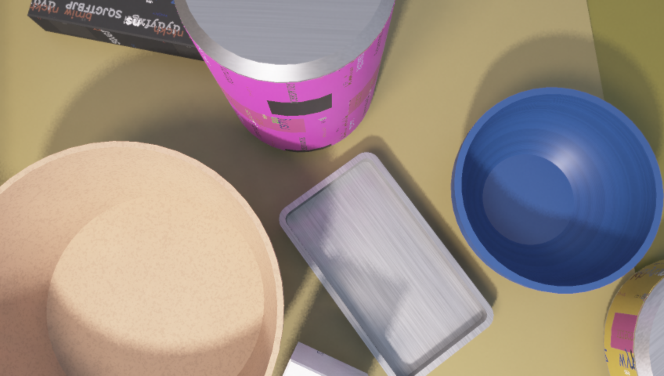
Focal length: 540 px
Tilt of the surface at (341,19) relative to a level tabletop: 0°
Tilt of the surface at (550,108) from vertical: 17°
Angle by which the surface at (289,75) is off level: 45°
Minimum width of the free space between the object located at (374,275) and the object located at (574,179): 1cm
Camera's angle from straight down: 9°
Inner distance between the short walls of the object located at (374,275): 10cm
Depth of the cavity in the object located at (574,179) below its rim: 4cm
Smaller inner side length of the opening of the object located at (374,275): 5cm
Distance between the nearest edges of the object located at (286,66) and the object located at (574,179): 5cm
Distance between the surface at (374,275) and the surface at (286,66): 13cm
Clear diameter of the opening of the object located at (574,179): 8cm
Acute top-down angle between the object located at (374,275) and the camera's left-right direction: 54°
